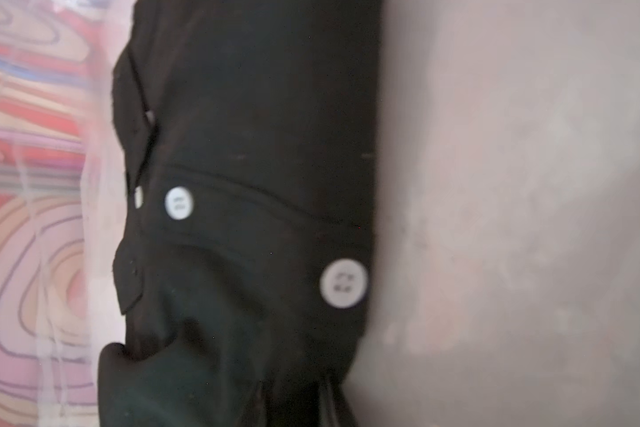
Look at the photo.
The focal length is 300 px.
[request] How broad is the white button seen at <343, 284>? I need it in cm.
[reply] 1.3 cm.
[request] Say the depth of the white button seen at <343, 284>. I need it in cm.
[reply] 8.0 cm.
